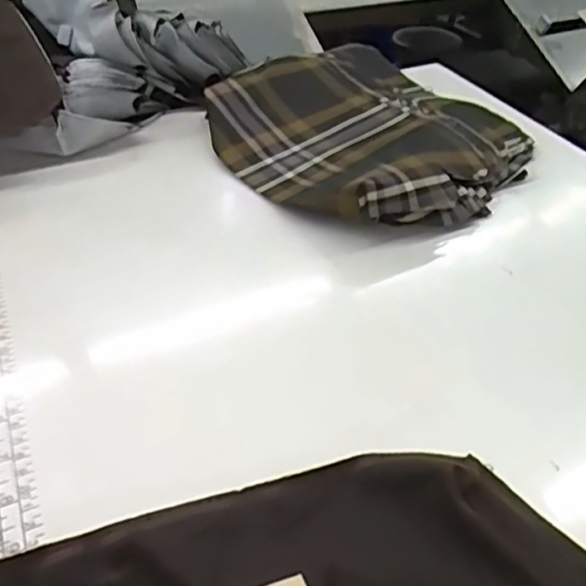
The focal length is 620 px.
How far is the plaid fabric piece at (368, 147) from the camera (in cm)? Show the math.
Endpoints: (204, 93), (528, 161)
Actual size ≈ 29.0 cm
Size in pixels = √((528 - 204)² + (161 - 93)²) = 331 px
Distance from the camera = focal length × actual size / size in pixels = 620 × 29.0 / 331 = 54.3 cm
